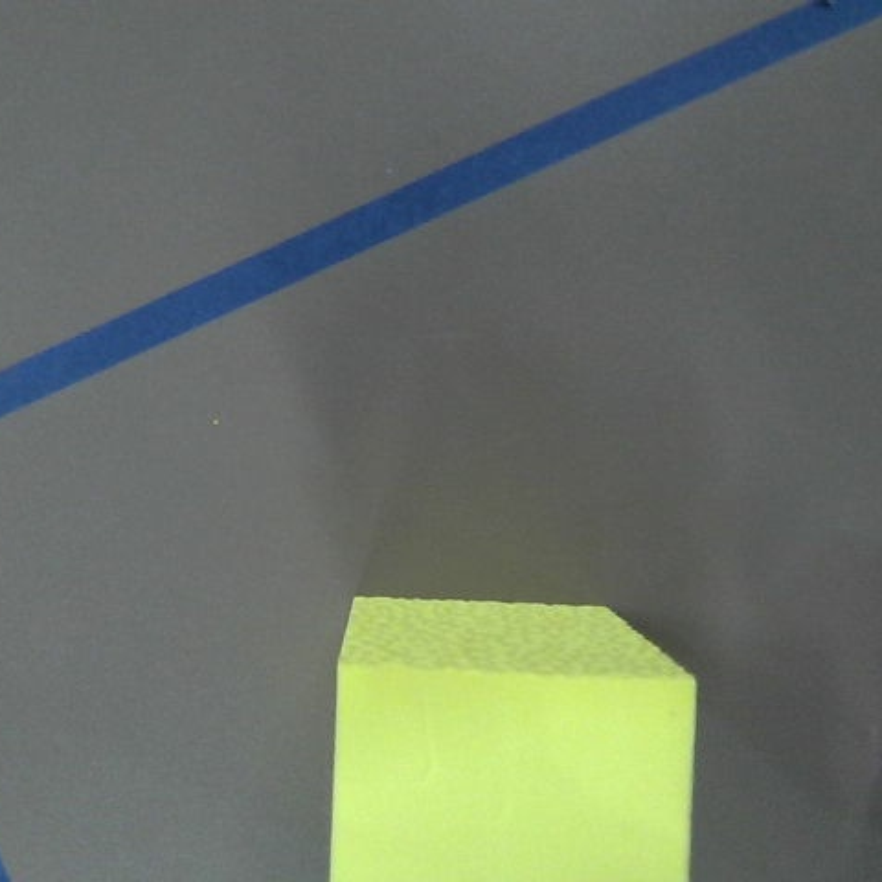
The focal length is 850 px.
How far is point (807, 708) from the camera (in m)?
0.206
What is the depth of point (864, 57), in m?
0.202
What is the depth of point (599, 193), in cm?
20.3
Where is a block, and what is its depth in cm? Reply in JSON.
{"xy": [517, 735], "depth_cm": 14.2}
